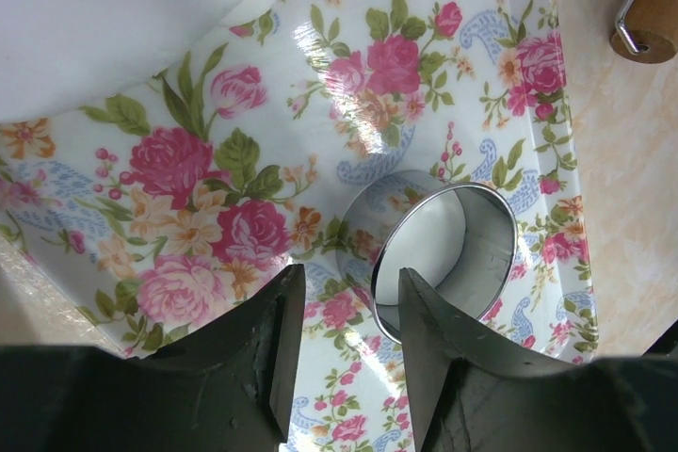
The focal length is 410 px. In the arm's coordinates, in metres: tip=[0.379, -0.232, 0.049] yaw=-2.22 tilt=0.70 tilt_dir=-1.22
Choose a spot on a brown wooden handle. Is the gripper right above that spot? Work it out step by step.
Brown wooden handle: at (659, 19)
Spot straight below the gripper: (320, 253)
Gap right in the image ≈ 0.164 m
Gap up in the image ≈ 0.101 m
Image right, in the arm's axes = (cos(yaw), sin(yaw)) = (cos(-2.22), sin(-2.22)) = (-0.605, -0.797)
Image up, in the arm's axes = (-sin(yaw), cos(yaw)) = (0.797, -0.605)
Move = gap right × image right + gap up × image up = 0.164 × (-0.605, -0.797) + 0.101 × (0.797, -0.605) = (-0.019, -0.192) m
Goal = tip + move = (0.379, -0.232) + (-0.019, -0.192) = (0.360, -0.424) m
Distance to move = √((-0.019)² + (-0.192)²) = 0.193 m
Lined up (within 0.02 m)? 0.193 ≥ 0.02, so no
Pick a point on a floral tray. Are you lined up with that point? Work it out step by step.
Floral tray: at (166, 192)
Spot straight below the gripper: (320, 253)
Gap right in the image ≈ -0.057 m
Gap up in the image ≈ 0.032 m
Image right, in the arm's axes = (cos(yaw), sin(yaw)) = (cos(-2.22), sin(-2.22)) = (-0.605, -0.797)
Image up, in the arm's axes = (-sin(yaw), cos(yaw)) = (0.797, -0.605)
Move = gap right × image right + gap up × image up = -0.057 × (-0.605, -0.797) + 0.032 × (0.797, -0.605) = (0.060, 0.026) m
Goal = tip + move = (0.379, -0.232) + (0.060, 0.026) = (0.439, -0.206) m
Distance to move = √(0.060² + 0.026²) = 0.065 m
Lined up (within 0.02 m)? 0.065 ≥ 0.02, so no
